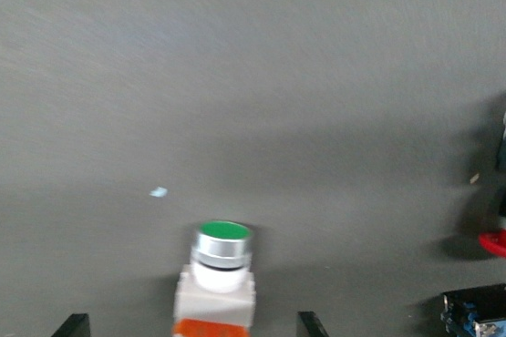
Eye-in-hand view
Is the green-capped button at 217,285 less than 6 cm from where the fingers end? yep
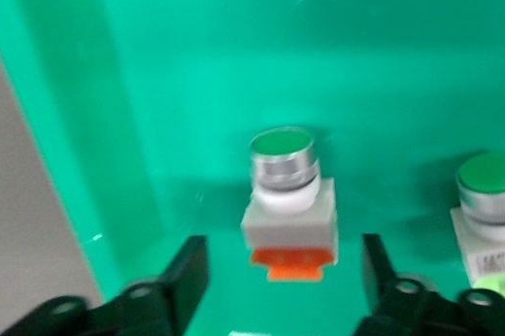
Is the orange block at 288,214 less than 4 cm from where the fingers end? yep
